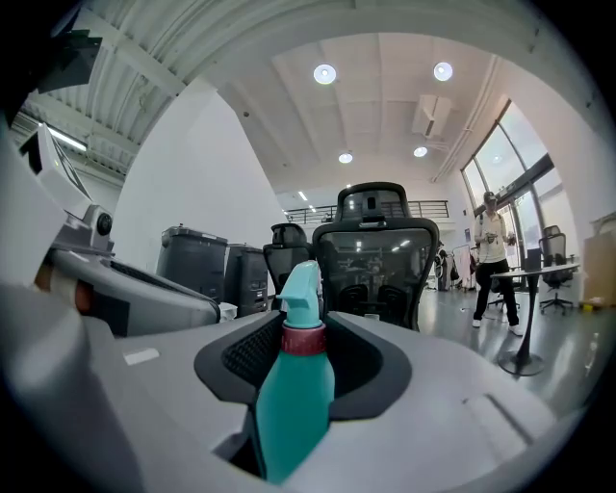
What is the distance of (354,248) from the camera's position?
0.58 meters

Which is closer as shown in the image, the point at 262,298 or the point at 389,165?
the point at 262,298

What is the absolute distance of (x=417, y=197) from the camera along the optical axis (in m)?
4.70

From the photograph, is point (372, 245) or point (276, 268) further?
point (276, 268)

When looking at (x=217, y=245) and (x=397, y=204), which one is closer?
(x=397, y=204)

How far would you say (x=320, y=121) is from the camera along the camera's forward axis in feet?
13.00

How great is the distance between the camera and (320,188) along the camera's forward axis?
6.12 meters

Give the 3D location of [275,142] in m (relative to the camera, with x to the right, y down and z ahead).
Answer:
(-1.207, -3.818, 4.807)

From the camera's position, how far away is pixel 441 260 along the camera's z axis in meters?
3.80

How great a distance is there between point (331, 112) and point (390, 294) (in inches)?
209.36

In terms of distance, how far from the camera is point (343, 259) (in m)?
0.61

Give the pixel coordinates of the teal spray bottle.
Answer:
[295,395]

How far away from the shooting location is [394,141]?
13.061ft

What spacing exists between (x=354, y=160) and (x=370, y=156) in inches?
23.98

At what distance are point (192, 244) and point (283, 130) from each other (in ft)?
17.10

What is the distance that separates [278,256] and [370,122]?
5.24m

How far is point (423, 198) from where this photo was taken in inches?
180.95

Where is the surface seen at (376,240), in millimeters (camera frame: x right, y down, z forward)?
(268, -13, 533)
